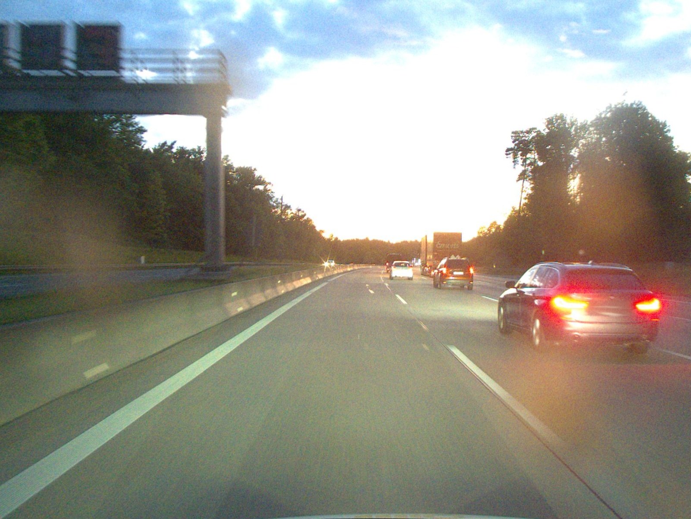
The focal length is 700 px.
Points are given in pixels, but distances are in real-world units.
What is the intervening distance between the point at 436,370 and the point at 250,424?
3.69 meters

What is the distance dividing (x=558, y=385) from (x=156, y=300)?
266 inches

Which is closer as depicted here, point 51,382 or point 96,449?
point 96,449

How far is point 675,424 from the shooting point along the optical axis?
621 centimetres

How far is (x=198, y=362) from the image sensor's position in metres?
9.62

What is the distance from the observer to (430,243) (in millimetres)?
65051

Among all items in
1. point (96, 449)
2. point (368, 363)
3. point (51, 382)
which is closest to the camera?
point (96, 449)

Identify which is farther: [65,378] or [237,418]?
[65,378]

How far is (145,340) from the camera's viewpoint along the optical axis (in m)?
10.7

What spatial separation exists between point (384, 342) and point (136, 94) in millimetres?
14885

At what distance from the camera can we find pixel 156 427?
19.8ft

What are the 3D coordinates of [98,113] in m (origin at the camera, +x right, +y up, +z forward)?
(-8.31, 4.69, 23.80)

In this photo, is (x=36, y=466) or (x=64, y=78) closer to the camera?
(x=36, y=466)

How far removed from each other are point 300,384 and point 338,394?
2.44 ft

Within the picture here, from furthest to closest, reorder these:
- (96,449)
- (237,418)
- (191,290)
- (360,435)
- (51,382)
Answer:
(191,290) → (51,382) → (237,418) → (360,435) → (96,449)

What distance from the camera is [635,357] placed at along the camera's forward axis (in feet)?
34.6

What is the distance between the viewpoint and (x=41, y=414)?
6455mm

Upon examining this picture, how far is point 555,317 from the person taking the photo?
1069 cm

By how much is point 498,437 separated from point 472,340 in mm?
6750

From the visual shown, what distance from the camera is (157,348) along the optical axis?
11.0 meters

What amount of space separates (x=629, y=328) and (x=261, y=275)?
16547mm

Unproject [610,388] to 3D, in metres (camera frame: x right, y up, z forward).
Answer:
(3.08, -1.42, 7.99)

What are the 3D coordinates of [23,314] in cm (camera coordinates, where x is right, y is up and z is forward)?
(-340, -55, 750)
